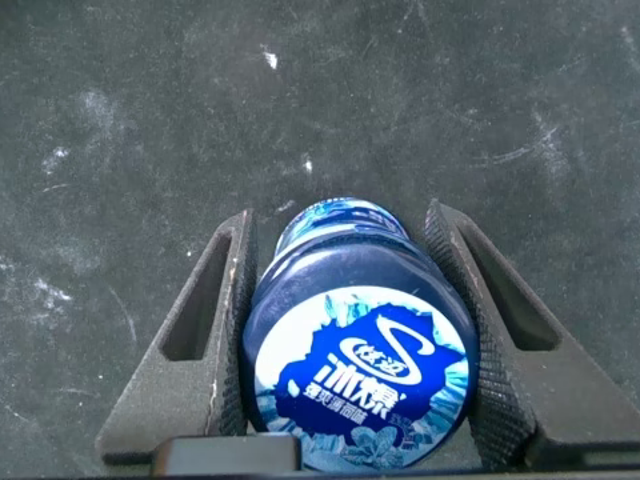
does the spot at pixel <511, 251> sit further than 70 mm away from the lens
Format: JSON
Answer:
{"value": true}
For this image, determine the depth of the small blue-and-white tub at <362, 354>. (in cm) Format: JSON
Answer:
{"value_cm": 7.5}
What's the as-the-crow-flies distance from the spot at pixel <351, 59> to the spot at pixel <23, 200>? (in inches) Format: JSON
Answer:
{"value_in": 4.7}
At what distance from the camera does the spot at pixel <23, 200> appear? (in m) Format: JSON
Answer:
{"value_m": 0.142}
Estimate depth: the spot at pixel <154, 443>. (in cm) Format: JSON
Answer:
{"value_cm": 6.6}
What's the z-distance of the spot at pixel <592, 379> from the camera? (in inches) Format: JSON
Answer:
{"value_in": 2.8}
